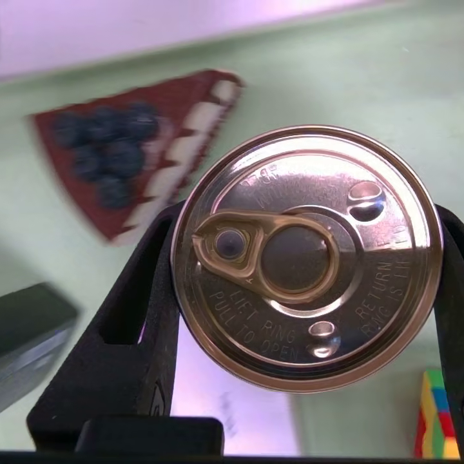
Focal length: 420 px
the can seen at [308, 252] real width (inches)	2.5
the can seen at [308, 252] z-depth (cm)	9.6
